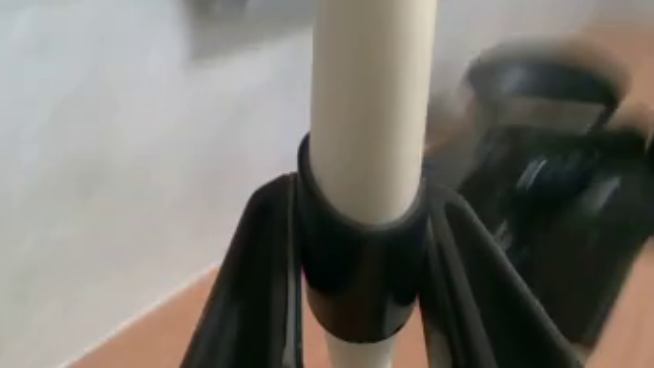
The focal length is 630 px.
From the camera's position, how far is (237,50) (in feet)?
2.906

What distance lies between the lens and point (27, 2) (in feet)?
2.024

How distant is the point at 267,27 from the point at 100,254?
1.321 feet

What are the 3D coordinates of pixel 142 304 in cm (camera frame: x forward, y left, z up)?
(84.8, 25.8, -16.8)

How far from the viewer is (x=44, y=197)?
0.678 m

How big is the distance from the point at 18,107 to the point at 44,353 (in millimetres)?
298

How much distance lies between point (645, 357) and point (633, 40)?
1496 mm

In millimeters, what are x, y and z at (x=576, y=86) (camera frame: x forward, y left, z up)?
(1215, -477, 184)

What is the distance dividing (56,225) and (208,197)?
0.827ft

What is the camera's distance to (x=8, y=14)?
0.602m

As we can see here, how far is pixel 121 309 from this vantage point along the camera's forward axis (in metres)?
0.817

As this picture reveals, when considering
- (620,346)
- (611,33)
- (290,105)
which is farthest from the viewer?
(611,33)

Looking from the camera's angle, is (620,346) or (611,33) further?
(611,33)

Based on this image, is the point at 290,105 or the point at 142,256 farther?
the point at 290,105

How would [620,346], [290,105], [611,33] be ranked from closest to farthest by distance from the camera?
1. [620,346]
2. [290,105]
3. [611,33]

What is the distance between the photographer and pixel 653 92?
153.9 centimetres

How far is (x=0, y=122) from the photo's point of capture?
2.029ft

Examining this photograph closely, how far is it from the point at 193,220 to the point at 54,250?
8.88 inches

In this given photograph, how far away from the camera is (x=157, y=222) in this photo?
83.8cm

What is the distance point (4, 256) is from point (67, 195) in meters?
0.097

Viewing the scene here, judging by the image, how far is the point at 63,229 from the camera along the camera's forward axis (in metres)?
0.711

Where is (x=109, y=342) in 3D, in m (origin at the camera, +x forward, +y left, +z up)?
(0.772, 0.278, -0.202)

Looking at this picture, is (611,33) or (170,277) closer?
(170,277)
